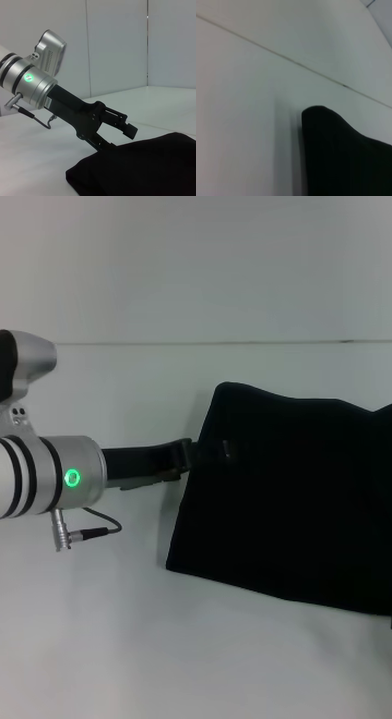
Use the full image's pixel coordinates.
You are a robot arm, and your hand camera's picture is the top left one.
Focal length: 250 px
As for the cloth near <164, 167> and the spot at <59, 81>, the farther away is the spot at <59, 81>.
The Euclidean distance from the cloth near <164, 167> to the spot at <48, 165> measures 19.6 cm.
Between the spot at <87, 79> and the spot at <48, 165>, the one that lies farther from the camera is the spot at <87, 79>.
